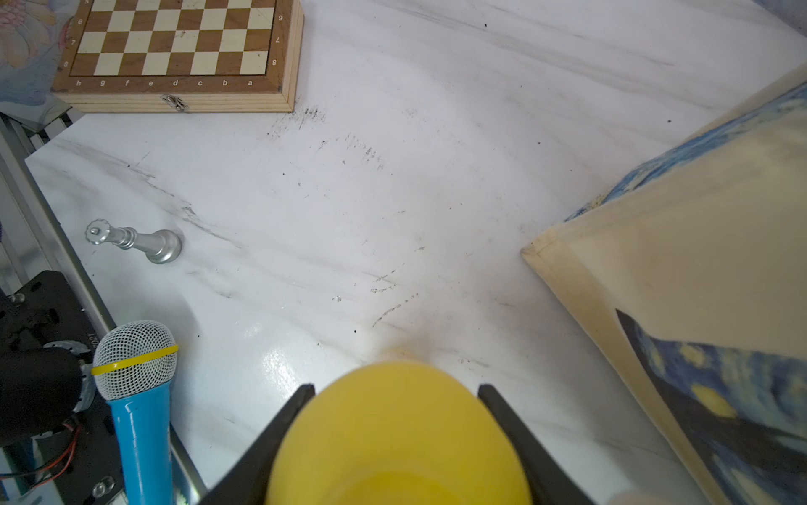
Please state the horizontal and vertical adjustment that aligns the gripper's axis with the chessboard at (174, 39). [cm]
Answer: Go 23.0 centimeters left and 13.2 centimeters up.
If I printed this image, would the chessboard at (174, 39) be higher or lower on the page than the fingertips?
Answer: The chessboard at (174, 39) is higher in the image.
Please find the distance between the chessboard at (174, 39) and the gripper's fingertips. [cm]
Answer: 38.8 centimeters away.
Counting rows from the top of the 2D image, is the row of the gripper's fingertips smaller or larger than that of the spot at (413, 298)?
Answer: The row number is larger for the gripper's fingertips.
